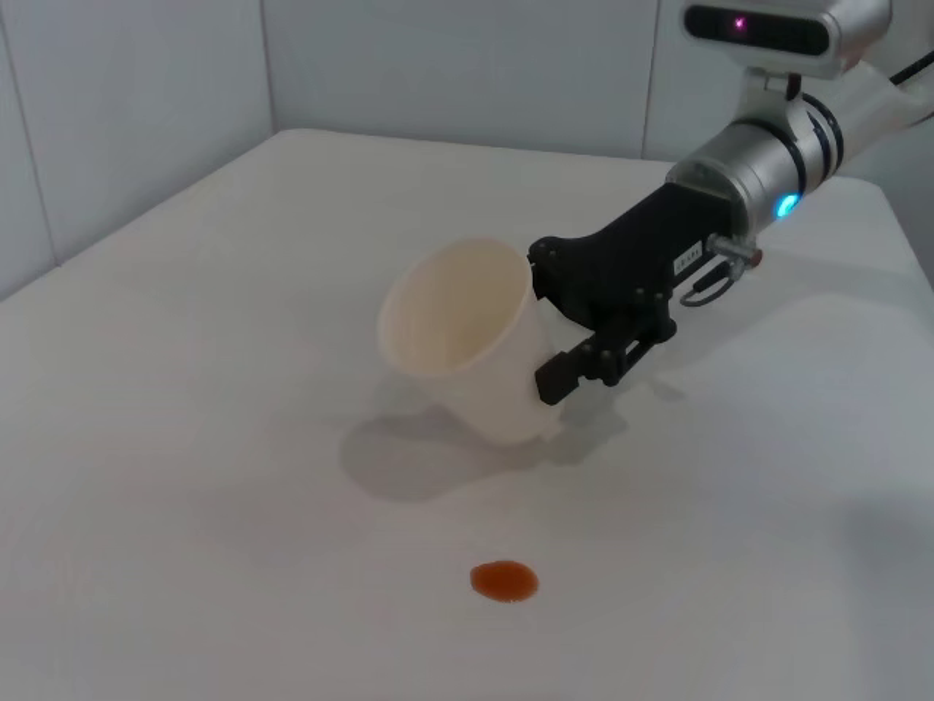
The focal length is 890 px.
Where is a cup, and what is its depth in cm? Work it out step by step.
Location: (453, 336)
Edge pixels: (437, 252), (497, 442)
Apparent size = √((497 − 437)² + (442 − 252)²) = 199 px
Real size ≈ 9.7 cm
Distance from the camera = focal length × real size / apparent size = 890 × 9.7 / 199 = 43.4 cm
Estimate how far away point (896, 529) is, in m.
0.402
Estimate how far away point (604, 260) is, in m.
0.410
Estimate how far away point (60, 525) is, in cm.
38.4
